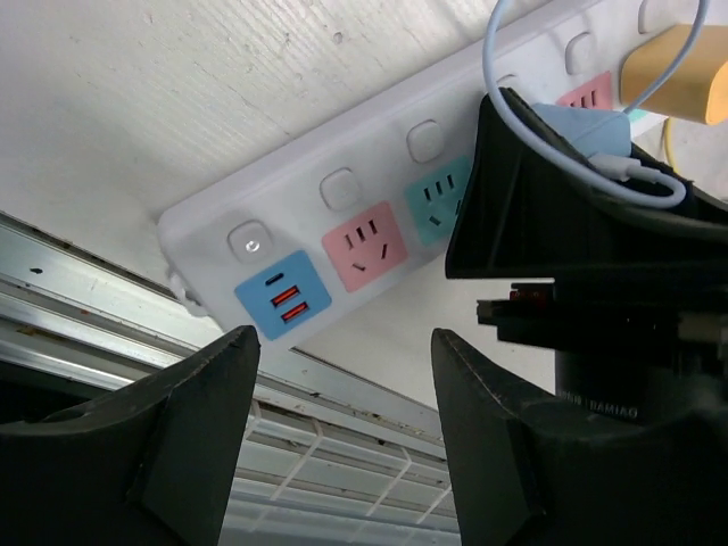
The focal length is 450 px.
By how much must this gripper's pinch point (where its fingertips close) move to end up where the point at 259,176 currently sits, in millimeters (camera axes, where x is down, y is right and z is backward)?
(-57, -33, -30)

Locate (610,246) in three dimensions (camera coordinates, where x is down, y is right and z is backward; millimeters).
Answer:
(-9, 74, -128)

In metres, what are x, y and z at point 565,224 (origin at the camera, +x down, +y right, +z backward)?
(-0.017, 0.069, -0.145)

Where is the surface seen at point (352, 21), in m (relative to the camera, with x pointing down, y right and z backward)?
(-0.104, -0.001, -0.179)

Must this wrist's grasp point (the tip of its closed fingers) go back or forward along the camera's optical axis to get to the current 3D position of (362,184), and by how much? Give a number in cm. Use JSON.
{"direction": "forward", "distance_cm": 3.7}

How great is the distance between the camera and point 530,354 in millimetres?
345

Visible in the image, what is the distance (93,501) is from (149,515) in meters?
0.017

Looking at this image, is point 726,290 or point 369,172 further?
point 369,172

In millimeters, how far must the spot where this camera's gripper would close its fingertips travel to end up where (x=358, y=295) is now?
62

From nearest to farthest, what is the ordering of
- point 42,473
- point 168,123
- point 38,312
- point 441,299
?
1. point 42,473
2. point 168,123
3. point 38,312
4. point 441,299

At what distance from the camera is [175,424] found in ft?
0.287

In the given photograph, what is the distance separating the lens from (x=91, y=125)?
162 mm

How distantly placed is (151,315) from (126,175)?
7.1cm

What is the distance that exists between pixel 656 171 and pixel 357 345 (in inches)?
6.76

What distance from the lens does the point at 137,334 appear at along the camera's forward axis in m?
0.217

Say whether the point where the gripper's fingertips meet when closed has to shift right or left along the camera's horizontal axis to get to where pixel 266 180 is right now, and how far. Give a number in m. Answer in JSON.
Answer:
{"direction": "left", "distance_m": 0.030}

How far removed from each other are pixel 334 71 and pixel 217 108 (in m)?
0.051

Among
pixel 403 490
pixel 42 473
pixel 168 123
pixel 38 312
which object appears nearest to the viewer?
pixel 42 473

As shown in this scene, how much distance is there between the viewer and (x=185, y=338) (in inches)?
8.92

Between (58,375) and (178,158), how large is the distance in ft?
0.394

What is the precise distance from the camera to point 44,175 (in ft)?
0.538

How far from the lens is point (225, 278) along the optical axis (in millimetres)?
183

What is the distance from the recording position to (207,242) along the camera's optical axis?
0.175m

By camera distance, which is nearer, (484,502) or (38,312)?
(484,502)

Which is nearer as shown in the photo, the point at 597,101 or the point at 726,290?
the point at 726,290

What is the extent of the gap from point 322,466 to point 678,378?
0.799 ft

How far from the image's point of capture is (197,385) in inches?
3.86
